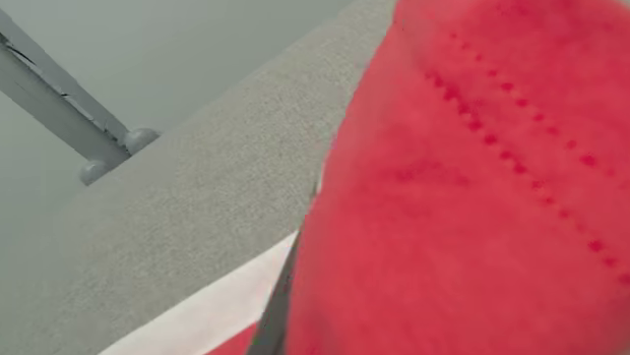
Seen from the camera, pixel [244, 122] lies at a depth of 26.5 cm.
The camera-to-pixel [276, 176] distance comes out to 21.4 cm.
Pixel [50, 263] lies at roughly 26.7 cm from the camera.
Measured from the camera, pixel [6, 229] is 65.1 cm away.
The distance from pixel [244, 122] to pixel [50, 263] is 12.4 cm.
